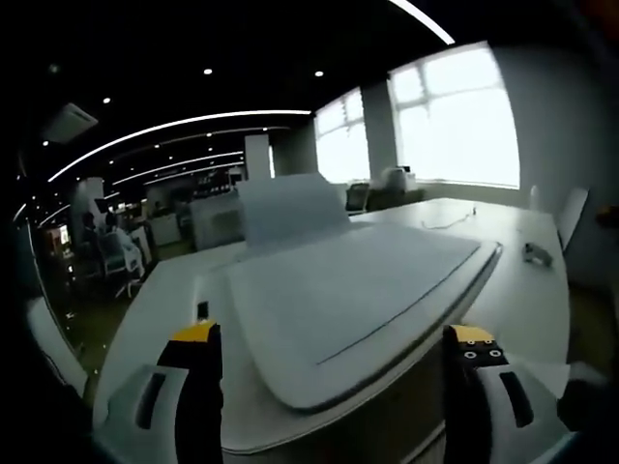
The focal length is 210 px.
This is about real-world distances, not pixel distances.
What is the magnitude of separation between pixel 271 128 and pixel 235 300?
554.0cm

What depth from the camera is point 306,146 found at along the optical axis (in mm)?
4778

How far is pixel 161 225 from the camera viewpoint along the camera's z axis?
161.82 inches

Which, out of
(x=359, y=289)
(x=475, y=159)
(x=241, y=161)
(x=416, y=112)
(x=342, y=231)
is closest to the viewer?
(x=359, y=289)

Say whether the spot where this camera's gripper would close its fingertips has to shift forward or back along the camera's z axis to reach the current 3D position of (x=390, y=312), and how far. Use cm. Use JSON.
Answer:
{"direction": "forward", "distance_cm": 2.3}

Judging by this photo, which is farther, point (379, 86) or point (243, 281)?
point (379, 86)

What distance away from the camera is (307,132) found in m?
4.607

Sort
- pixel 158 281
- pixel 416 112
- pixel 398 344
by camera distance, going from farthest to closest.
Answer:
1. pixel 416 112
2. pixel 158 281
3. pixel 398 344

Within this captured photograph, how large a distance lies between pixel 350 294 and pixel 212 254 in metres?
0.872

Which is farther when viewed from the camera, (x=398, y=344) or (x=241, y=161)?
(x=241, y=161)

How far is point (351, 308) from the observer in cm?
16.0

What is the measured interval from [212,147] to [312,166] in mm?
2871

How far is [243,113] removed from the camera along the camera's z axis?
128.88 inches

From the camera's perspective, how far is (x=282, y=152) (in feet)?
18.310

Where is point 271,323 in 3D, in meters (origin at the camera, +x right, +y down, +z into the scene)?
(-0.043, 0.071, 0.149)

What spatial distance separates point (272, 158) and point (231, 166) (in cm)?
158.3

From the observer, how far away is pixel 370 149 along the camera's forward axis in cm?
304.5

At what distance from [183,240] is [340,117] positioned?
4829mm

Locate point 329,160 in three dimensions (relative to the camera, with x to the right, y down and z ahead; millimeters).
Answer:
(79, -1546, 4155)

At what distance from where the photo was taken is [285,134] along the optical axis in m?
5.344

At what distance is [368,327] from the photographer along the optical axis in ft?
0.443

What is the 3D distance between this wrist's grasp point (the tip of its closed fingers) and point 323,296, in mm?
60

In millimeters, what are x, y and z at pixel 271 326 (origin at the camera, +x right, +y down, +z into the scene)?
(-42, 72, 144)

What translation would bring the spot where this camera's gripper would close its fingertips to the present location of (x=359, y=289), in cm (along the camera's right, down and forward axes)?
(3.4, 0.2, 6.3)

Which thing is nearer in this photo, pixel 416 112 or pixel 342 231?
pixel 342 231

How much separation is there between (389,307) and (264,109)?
4.310 metres

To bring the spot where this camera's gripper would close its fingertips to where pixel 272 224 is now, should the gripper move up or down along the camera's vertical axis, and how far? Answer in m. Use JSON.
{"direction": "up", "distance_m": 0.068}
